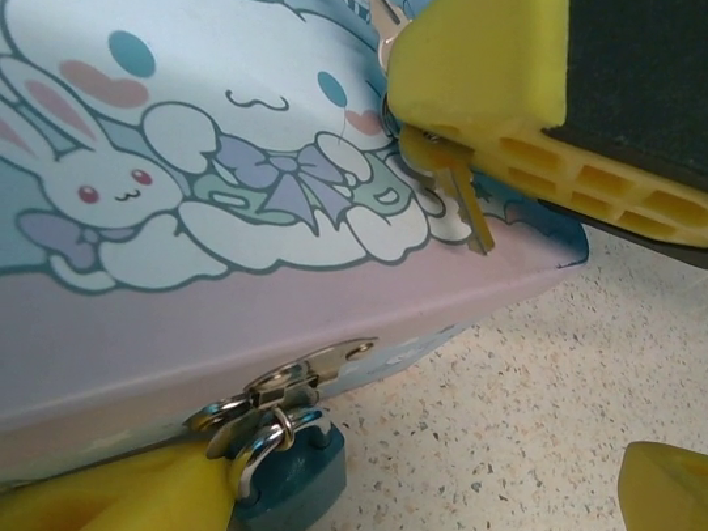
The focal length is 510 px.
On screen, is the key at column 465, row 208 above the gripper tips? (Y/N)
Y.
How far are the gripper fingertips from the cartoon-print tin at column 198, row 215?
Distance from the fingertips to the cartoon-print tin at column 198, row 215: 5.9 centimetres.
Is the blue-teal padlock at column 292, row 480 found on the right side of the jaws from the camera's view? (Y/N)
N
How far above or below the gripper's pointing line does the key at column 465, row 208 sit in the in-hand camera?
Relative to where the jaws point in the wrist view, the key at column 465, row 208 is 4.4 centimetres up.
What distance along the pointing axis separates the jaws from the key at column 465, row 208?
Ignoring sideways offset, the key at column 465, row 208 is ahead of the fingertips along the approach axis by 1.5 centimetres.
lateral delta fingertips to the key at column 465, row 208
The left/right gap between the gripper fingers and the key at column 465, row 208 measures 0.6 centimetres to the right.
